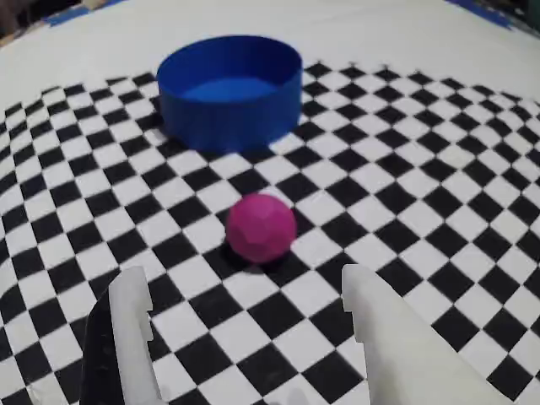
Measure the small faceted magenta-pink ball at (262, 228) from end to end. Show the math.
Actual size ≈ 3.3 cm
Endpoints: (226, 228), (296, 228)
Size in pixels = 296 − 226 = 70 px
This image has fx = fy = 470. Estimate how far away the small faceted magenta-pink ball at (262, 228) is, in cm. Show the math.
Depth = focal length × actual size / size in pixels = 470 × 3.3 / 70 = 22.2 cm
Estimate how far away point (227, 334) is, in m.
0.197
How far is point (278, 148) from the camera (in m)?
0.291
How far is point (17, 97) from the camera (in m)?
0.336
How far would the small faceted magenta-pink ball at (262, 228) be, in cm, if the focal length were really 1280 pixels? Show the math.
Depth = focal length × actual size / size in pixels = 1280 × 3.3 / 70 = 60.3 cm
